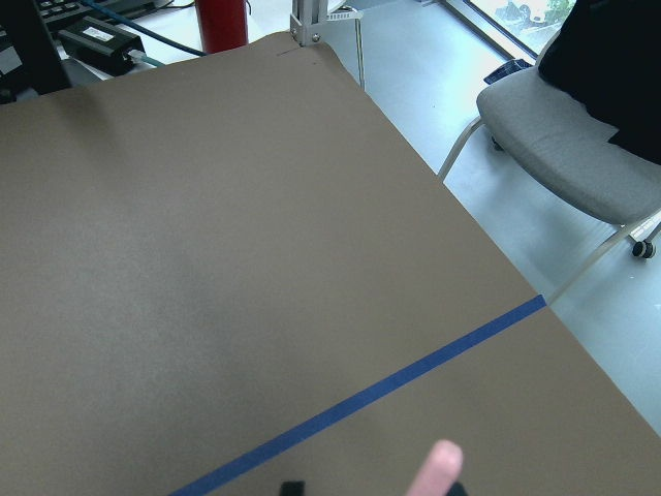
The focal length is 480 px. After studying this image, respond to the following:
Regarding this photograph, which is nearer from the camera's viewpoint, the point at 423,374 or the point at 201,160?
the point at 423,374

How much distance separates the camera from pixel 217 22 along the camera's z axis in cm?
60.3

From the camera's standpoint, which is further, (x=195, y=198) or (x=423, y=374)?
(x=195, y=198)

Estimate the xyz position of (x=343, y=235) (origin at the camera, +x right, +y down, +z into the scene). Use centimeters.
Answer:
(1.0, -1.0, 40.5)

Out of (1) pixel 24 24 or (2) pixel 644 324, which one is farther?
(2) pixel 644 324

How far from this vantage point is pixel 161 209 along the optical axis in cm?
40.5

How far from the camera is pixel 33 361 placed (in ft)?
1.067

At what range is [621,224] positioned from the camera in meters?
1.025

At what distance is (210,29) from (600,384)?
0.575m

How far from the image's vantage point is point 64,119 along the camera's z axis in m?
0.455

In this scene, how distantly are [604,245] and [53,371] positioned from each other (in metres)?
1.126

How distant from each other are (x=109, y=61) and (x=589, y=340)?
1.351 meters

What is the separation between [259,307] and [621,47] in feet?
3.727

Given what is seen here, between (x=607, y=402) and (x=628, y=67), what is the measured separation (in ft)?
3.383

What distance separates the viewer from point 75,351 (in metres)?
0.331

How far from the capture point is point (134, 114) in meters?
0.466

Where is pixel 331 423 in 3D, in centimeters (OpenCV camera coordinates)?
(-0.1, 11.8, 31.9)

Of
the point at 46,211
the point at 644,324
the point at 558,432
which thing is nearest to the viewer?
the point at 558,432

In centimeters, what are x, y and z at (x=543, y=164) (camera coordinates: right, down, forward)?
(47.6, -18.3, 107.3)

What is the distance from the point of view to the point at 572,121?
115.6 centimetres

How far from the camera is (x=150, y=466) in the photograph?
11.62 inches

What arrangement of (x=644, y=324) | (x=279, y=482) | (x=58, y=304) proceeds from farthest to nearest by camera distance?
1. (x=644, y=324)
2. (x=58, y=304)
3. (x=279, y=482)

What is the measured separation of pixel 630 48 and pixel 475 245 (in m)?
0.970
